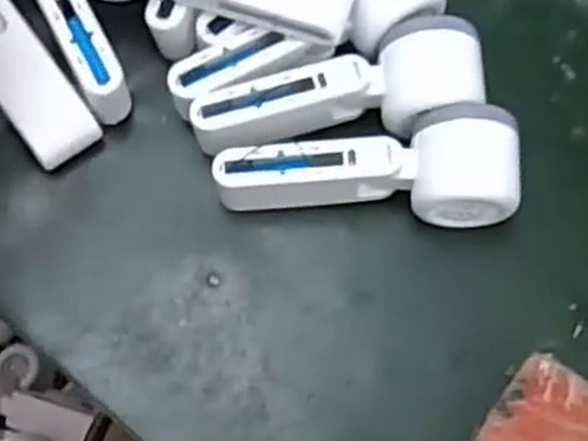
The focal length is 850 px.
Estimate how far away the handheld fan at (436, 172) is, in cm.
48.7
